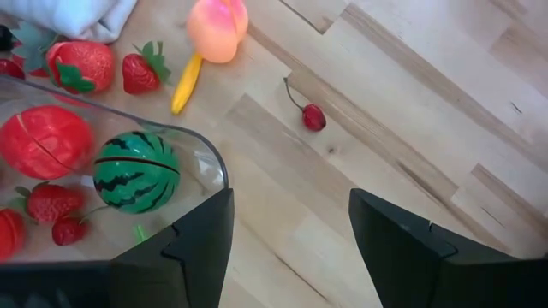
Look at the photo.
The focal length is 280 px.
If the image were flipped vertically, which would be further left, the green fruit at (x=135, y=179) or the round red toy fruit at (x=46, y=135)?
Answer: The round red toy fruit.
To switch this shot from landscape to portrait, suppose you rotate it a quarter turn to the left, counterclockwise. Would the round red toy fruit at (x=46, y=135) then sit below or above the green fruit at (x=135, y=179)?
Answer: Below.
